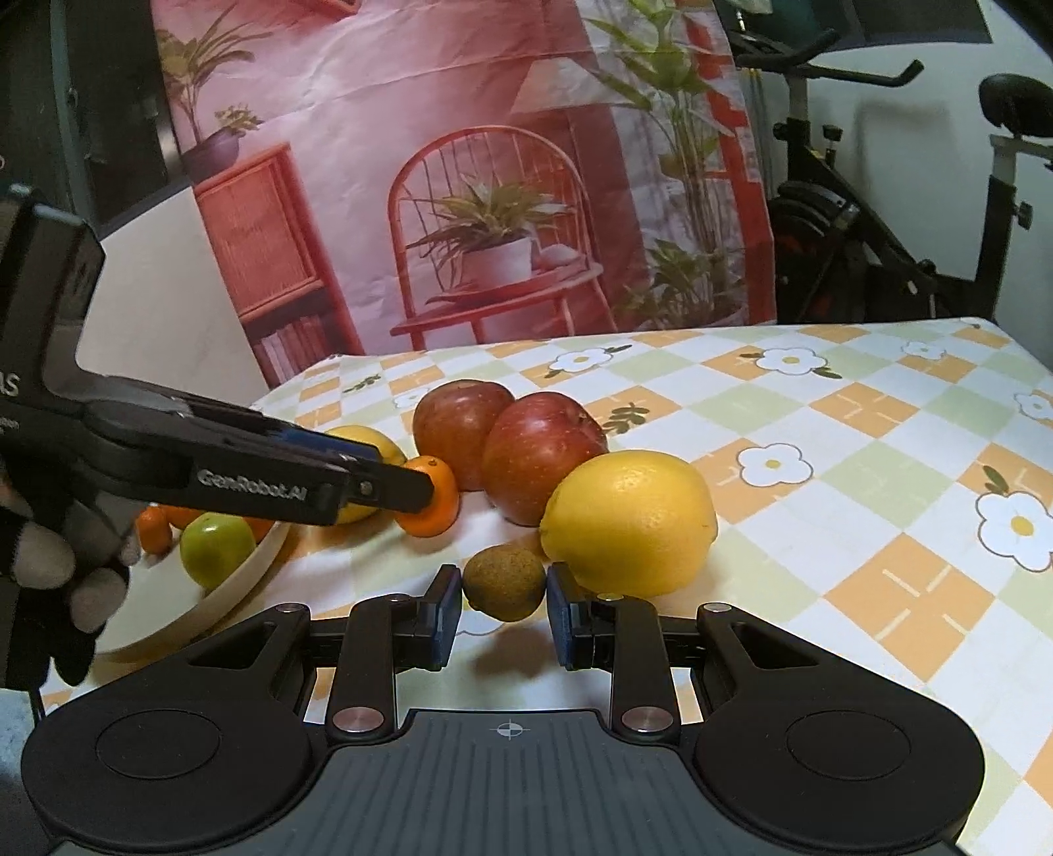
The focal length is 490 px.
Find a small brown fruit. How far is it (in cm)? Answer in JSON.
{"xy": [505, 582], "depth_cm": 13.8}
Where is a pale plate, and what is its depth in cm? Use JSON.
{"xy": [230, 592], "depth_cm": 21.7}
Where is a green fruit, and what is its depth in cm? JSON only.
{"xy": [218, 550], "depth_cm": 22.9}
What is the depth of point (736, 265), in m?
1.049
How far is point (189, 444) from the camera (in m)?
0.114
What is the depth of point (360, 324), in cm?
90.3
